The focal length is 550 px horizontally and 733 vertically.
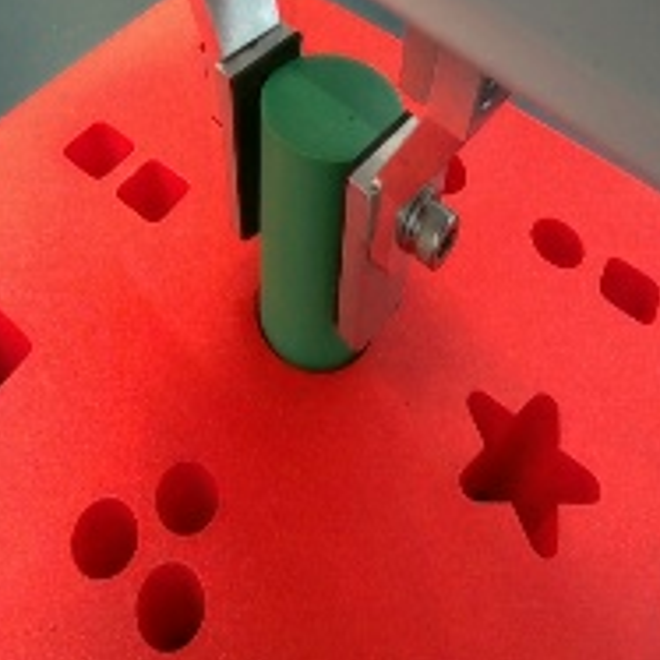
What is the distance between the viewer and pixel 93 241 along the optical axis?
6.41 inches

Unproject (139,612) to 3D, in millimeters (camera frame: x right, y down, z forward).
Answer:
(-42, 47, 117)

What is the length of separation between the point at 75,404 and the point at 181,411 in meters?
0.027

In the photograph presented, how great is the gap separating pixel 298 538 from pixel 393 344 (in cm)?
5.3

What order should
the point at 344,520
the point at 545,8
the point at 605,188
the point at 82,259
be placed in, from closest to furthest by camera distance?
the point at 545,8, the point at 344,520, the point at 82,259, the point at 605,188

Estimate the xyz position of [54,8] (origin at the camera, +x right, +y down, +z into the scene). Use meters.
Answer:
(-0.155, -0.136, 0.303)

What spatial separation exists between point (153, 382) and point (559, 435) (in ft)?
0.360

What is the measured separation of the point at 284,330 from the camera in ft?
0.481

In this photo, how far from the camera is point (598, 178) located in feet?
0.686

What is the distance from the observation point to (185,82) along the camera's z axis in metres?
0.204

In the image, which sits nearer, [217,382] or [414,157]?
[414,157]

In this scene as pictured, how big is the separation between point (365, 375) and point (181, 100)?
107 millimetres

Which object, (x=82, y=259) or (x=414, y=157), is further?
(x=82, y=259)

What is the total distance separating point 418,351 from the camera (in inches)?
6.29

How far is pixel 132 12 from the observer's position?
31.0cm

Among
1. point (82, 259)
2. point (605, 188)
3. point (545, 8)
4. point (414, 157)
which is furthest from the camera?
point (605, 188)

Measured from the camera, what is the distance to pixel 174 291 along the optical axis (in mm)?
158

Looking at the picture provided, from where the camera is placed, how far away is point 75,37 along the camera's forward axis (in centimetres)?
29.3

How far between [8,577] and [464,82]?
11.9 cm

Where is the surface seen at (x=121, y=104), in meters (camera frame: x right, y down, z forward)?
(-0.075, -0.061, 0.194)

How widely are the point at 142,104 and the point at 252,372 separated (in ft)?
0.315

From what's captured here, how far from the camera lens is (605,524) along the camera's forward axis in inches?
5.59

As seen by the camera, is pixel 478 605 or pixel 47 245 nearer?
pixel 478 605
